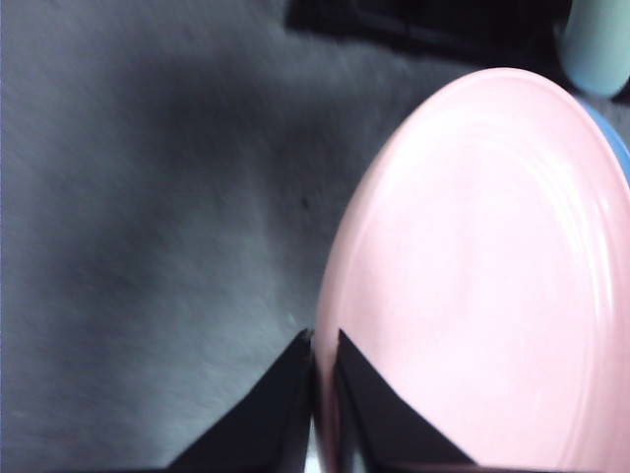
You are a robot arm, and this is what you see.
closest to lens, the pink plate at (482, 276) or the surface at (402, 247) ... surface at (402, 247)
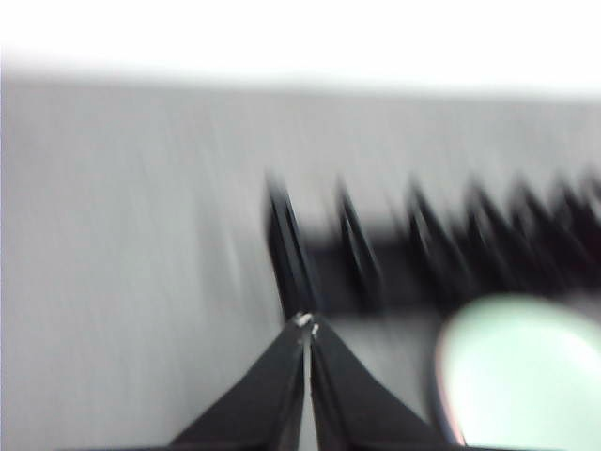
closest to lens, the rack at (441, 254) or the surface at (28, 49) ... rack at (441, 254)
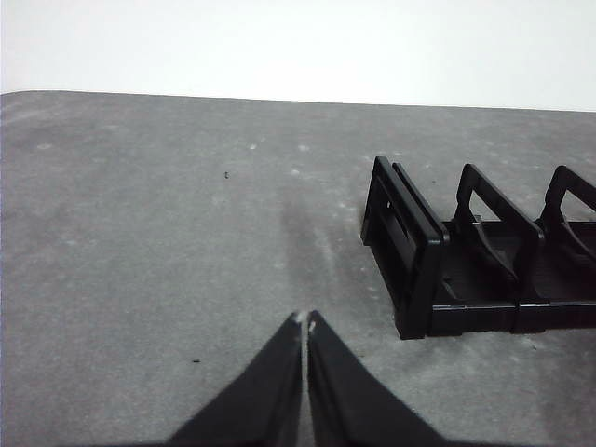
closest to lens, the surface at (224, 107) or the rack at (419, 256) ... rack at (419, 256)
